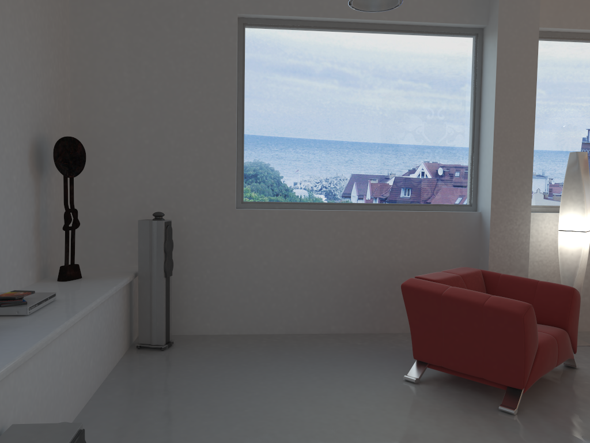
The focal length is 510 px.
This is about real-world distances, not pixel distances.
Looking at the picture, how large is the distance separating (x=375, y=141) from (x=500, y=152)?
118 centimetres

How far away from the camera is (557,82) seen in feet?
16.9

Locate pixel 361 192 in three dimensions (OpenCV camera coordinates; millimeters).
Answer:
(657, -287, 5043)

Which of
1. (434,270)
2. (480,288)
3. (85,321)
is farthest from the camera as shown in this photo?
(434,270)

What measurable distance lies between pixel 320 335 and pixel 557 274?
248 centimetres

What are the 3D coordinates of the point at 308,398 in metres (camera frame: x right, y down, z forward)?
(0.09, 1.18, 3.43)

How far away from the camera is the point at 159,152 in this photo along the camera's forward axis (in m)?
4.73

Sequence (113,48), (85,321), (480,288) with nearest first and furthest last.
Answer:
(85,321), (480,288), (113,48)

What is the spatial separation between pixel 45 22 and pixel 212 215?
208cm

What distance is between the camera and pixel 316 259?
4916 millimetres

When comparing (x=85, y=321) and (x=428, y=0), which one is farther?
(x=428, y=0)

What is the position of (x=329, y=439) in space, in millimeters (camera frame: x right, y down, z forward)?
(195, 1220, 2859)

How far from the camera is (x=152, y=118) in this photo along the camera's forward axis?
4.70m

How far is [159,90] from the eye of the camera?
469 centimetres

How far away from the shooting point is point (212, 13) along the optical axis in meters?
4.69

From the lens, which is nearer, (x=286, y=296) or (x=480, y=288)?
(x=480, y=288)

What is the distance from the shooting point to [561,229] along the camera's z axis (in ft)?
15.5

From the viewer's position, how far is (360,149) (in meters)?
5.02

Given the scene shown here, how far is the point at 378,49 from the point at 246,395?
3.42 m

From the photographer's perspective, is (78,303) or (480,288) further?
(480,288)

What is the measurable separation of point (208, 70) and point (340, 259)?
2167mm

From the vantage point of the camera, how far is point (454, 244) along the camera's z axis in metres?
5.03

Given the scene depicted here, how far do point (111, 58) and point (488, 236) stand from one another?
387 cm
